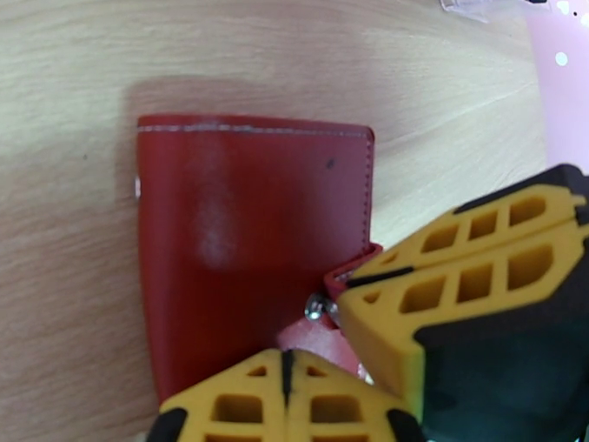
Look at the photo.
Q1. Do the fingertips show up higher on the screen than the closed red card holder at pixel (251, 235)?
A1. No.

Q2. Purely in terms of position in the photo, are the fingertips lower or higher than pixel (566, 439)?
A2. The fingertips are higher in the photo.

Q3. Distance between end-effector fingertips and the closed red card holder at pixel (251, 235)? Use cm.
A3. The straight-line distance between the gripper tips and the closed red card holder at pixel (251, 235) is 3.8 centimeters.

